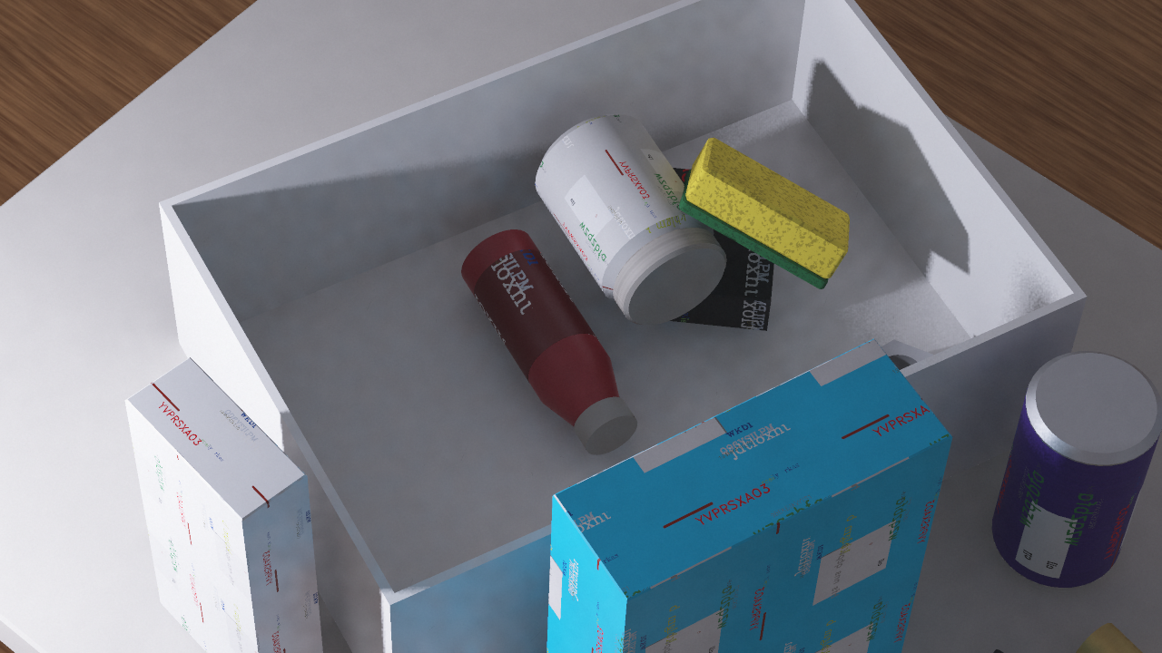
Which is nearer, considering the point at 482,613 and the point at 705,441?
the point at 705,441

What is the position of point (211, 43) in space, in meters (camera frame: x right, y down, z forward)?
(-0.211, -0.162, 1.661)

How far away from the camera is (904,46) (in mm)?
2876

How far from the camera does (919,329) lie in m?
1.55

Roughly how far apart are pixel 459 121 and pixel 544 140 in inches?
2.60

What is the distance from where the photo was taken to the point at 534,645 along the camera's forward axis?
1411 mm

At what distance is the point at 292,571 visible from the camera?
4.359 ft

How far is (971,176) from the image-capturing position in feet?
4.84

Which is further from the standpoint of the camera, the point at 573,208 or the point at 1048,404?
the point at 573,208

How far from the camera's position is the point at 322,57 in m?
1.66

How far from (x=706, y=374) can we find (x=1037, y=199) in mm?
225

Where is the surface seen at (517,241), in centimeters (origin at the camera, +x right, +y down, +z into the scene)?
(-3.3, -4.5, 152.9)

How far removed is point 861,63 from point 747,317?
149 millimetres

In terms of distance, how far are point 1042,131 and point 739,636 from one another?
1.62 metres

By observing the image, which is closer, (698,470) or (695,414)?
(698,470)

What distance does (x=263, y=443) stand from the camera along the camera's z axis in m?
1.29

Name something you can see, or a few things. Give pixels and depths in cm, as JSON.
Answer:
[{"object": "bottle", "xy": [548, 338], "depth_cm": 149.2}, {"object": "sponge", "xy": [765, 213], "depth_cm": 147.3}]

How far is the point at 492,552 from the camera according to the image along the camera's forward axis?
1327 mm
